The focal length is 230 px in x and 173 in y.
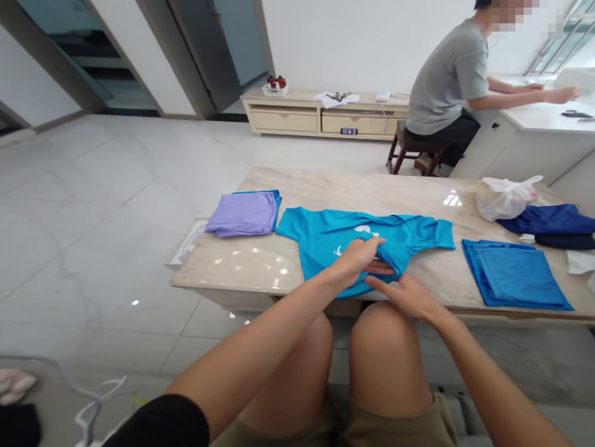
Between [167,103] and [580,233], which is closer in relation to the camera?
[580,233]

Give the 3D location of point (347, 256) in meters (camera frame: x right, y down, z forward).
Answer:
(0.079, 0.067, 0.362)

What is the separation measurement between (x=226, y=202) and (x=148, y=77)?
8.111ft

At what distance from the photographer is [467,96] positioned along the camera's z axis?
876 millimetres

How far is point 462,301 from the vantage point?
56.6 cm

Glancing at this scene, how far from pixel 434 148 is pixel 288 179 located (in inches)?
37.46

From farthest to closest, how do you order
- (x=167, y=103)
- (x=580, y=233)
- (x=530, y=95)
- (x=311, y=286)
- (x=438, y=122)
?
(x=167, y=103) > (x=438, y=122) > (x=530, y=95) > (x=580, y=233) > (x=311, y=286)

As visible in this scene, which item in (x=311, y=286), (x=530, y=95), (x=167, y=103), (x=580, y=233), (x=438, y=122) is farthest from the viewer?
(x=167, y=103)

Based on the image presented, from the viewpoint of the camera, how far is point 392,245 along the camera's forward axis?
1.360 feet

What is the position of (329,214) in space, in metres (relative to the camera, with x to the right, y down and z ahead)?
(0.119, -0.046, 0.828)

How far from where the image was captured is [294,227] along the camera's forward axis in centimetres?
80.1

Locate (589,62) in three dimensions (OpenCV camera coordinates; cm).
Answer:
(201.9, -149.1, 118.4)

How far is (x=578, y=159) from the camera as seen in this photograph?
32.64 inches

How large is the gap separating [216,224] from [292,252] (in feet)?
0.90

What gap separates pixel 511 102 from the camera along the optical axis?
81.2 cm

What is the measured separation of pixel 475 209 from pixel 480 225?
0.09 metres

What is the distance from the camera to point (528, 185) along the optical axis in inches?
25.56

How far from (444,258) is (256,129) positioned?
2.12 m

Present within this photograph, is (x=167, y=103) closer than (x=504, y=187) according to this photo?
No

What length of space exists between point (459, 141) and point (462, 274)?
111.6 centimetres

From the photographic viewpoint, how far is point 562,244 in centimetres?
62.4

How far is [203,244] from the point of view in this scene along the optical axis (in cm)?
82.6
